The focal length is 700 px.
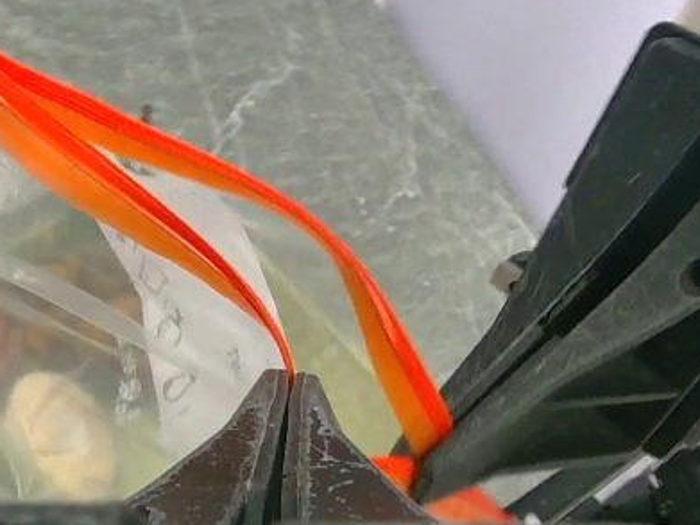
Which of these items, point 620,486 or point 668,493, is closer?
point 668,493

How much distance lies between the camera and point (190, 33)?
2.383 feet

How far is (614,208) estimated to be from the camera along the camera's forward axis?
16.7 cm

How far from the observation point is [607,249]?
6.49 inches

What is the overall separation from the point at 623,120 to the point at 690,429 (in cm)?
8.6

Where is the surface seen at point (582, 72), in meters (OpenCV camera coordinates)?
(0.281, -0.229, 0.871)

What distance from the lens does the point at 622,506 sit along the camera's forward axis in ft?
1.921

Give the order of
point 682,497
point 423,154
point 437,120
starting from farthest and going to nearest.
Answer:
point 437,120 > point 423,154 > point 682,497

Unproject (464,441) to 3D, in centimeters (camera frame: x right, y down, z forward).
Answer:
(2.5, 4.0, 15.4)

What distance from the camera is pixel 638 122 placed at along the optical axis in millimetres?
168

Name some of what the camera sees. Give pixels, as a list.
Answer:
- orange zipper [22, 90]

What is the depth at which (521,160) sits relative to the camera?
94.4 cm

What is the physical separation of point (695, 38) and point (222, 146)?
518 millimetres

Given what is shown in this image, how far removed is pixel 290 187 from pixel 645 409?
0.509 meters

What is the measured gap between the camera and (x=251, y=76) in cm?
73.8

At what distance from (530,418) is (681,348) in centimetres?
4.8

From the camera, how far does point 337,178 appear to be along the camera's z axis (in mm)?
714

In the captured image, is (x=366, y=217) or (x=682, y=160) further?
(x=366, y=217)
